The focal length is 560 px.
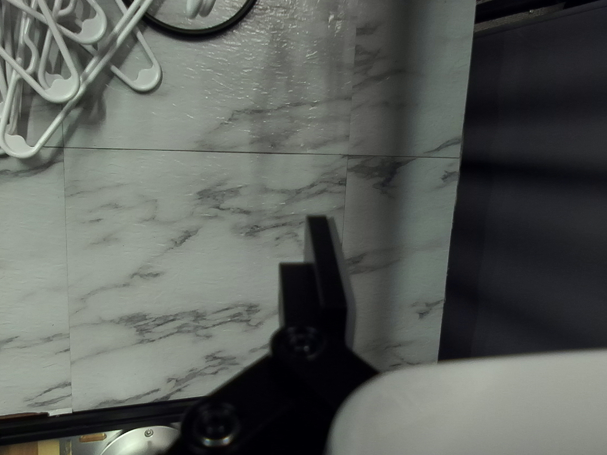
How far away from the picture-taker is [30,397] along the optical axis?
0.55m

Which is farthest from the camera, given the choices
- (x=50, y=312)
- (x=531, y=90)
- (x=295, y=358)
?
(x=531, y=90)

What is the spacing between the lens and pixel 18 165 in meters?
0.51

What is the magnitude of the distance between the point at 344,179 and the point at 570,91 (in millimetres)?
297

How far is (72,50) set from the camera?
1.682 ft

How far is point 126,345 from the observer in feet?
1.92

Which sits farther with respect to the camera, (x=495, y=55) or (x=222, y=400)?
(x=495, y=55)

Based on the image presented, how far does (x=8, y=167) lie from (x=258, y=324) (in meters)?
0.32

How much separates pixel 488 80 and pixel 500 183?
147 millimetres

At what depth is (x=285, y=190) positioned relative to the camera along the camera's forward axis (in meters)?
0.63

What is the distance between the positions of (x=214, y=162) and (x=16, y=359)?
0.29 m

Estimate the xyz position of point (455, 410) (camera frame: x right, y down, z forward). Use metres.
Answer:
(0.019, 0.023, 0.071)

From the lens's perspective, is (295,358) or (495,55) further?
(495,55)

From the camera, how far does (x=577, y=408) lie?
7.2 cm

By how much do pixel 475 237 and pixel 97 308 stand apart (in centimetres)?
56.5

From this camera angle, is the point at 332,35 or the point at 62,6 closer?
the point at 62,6

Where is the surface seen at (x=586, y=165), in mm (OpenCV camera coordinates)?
(333, -73, 693)

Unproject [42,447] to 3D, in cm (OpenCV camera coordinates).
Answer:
(-27.9, 23.5, 56.7)

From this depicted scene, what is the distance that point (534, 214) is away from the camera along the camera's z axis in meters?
0.77

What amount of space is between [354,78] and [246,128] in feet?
0.46

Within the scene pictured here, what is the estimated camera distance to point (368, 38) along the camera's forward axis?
640mm

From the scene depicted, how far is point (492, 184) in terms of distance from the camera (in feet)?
2.71

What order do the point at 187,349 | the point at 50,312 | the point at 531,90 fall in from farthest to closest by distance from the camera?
the point at 531,90
the point at 187,349
the point at 50,312
